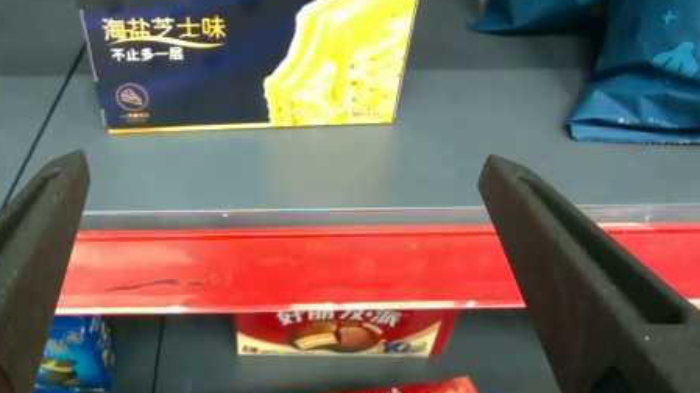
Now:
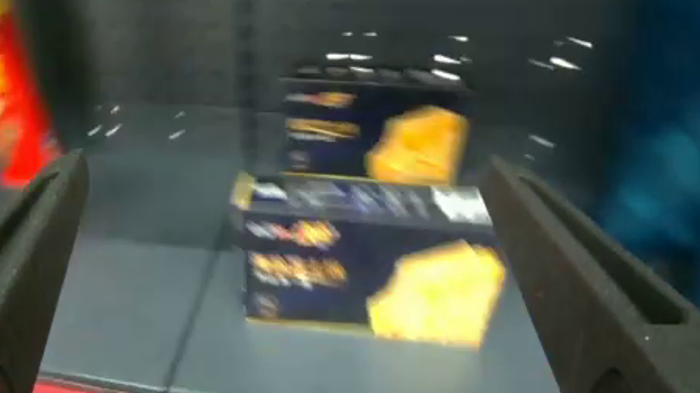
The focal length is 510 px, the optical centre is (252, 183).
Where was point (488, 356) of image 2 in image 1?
[406, 131]
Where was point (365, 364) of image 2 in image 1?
[264, 153]
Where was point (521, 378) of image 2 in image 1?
[445, 140]
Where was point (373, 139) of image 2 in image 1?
out of view
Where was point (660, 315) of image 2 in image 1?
on the gripper
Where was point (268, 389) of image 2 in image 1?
[143, 193]
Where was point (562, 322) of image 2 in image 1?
on the gripper
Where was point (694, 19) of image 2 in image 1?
out of view
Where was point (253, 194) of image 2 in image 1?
out of view
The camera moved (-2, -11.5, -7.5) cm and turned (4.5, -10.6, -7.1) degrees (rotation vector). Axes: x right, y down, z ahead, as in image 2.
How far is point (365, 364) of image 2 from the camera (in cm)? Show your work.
Same point in image 1: (264, 153)
Lens distortion: small
Without the rotation = (264, 153) rotated by (-4.5, 10.6, 7.1) degrees = (361, 201)
Shift in y = 201 - 364 = -163 px
Pixels from centre = 201 - 183 = 18 px
Depth = (focal length · move down - pixels from centre · move ahead) / shift = (510 · (-11.5) - 18 · (-7.5)) / (-163) = (-5865 - (-135)) / (-163) = -5730 / (-163) = 35.2 cm
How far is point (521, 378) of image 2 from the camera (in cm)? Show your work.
Same point in image 1: (445, 140)
Lens distortion: small
Without the rotation = (445, 140) rotated by (-4.5, 10.6, 7.1) degrees = (564, 211)
Shift in y = 211 - 378 = -167 px
Pixels from centre = 211 - 183 = 28 px
Depth = (focal length · move down - pixels from centre · move ahead) / shift = (510 · (-11.5) - 28 · (-7.5)) / (-167) = (-5865 - (-210)) / (-167) = -5655 / (-167) = 33.9 cm
